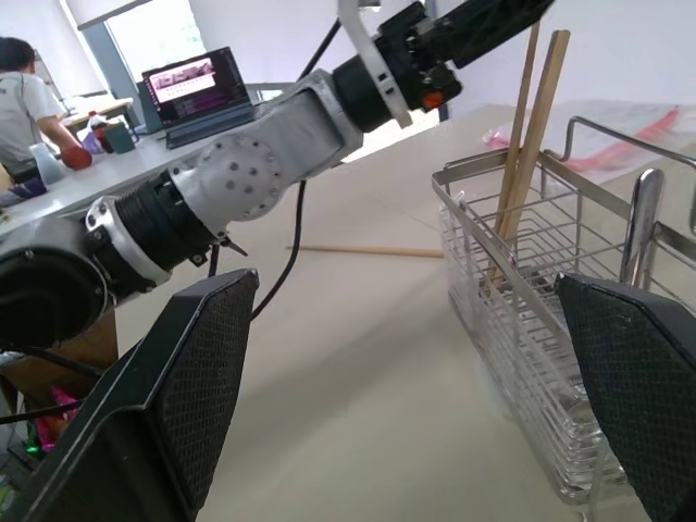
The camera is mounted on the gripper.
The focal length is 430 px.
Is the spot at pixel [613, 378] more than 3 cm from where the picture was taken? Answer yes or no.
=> Yes.
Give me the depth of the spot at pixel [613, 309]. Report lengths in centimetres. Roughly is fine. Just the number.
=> 8
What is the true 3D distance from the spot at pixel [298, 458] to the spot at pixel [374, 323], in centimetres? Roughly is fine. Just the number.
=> 15
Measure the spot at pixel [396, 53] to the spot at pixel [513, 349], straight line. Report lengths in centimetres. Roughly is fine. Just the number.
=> 19
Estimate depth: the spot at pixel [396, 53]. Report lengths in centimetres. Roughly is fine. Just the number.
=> 25
